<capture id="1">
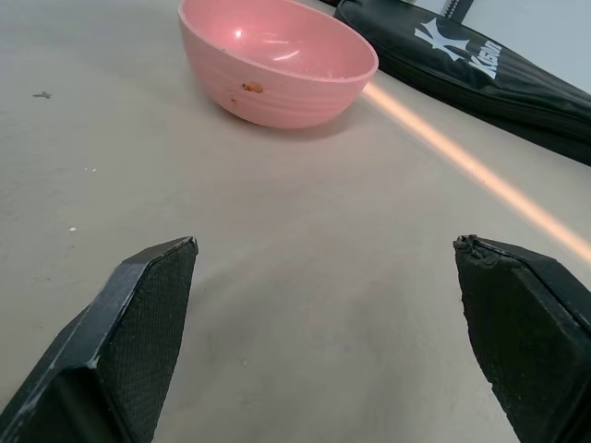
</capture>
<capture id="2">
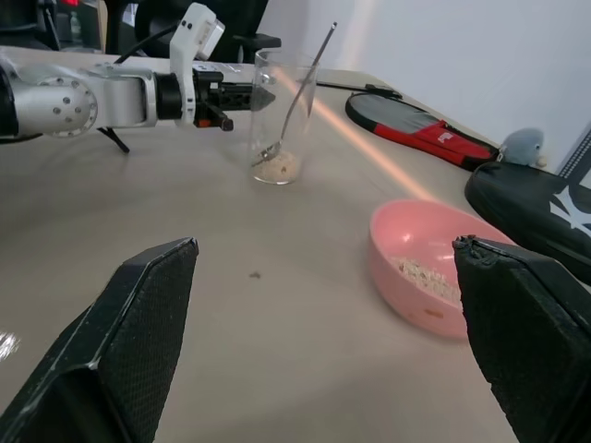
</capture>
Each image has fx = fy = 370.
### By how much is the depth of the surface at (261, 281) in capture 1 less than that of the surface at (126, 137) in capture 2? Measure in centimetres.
27.0 centimeters

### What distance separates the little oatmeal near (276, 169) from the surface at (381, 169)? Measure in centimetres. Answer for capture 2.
17.3 centimeters

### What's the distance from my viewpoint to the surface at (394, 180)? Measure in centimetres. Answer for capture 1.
25.8 centimeters

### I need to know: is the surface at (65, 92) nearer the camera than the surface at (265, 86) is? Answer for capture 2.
yes

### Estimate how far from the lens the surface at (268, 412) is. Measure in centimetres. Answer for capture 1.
11.8 centimeters

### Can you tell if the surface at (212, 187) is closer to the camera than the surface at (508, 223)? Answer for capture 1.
yes

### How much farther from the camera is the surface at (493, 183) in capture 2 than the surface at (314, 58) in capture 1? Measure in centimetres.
17.7 centimeters

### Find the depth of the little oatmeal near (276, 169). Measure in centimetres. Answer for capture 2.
40.5 centimeters

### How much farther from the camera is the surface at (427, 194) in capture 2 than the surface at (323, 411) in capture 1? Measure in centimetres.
34.4 centimeters

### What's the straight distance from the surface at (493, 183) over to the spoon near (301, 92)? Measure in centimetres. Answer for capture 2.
28.8 centimeters

